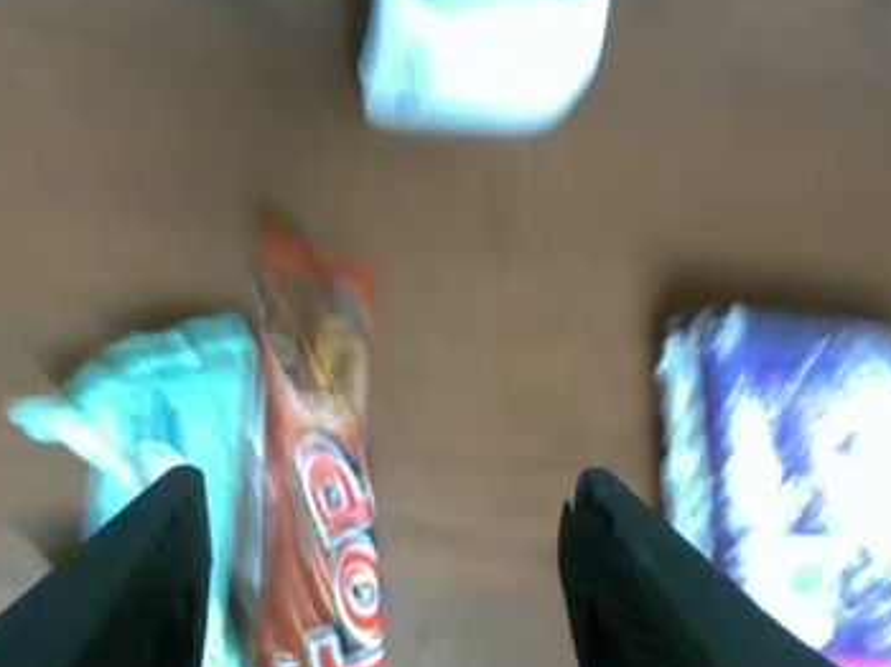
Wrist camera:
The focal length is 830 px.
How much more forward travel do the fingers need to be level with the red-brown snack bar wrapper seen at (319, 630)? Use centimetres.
roughly 10.6 centimetres

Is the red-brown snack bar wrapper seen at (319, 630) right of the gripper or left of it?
left

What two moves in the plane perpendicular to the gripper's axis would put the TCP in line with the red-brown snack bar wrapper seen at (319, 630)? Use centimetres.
left 1.9 centimetres, down 15.7 centimetres

